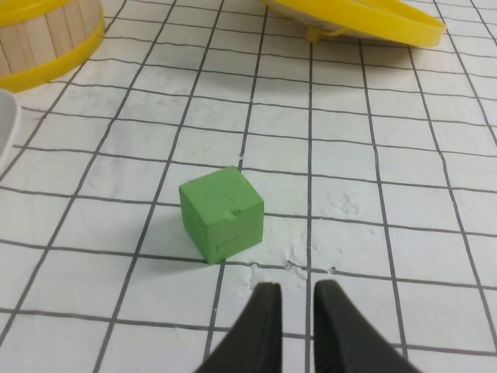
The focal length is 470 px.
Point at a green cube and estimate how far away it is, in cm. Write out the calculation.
Location: (220, 198)
Edge pixels: (205, 175), (241, 250)
Size in pixels = sqrt((241 - 205)**2 + (250 - 175)**2) = 83 px
Real size ~ 4.6 cm
Distance from the camera = focal length * real size / size in pixels = 470 * 4.6 / 83 = 26.0 cm
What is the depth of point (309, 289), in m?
0.25
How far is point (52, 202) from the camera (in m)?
0.28
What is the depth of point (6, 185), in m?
0.29
